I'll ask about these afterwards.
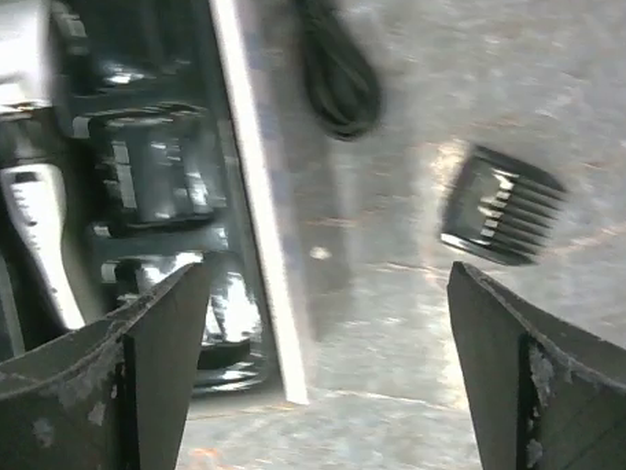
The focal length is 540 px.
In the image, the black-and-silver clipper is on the left.
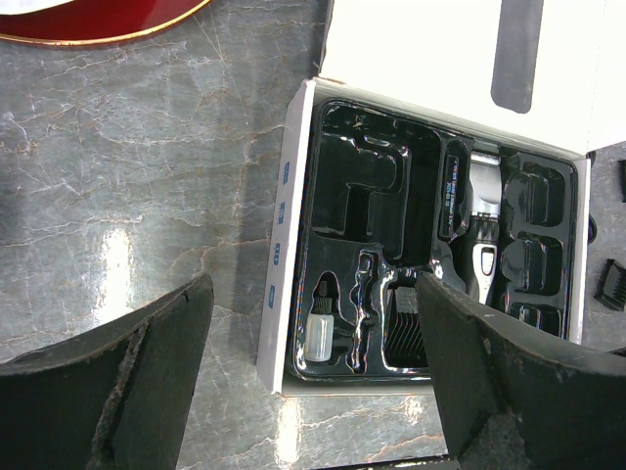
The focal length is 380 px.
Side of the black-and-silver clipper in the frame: right.
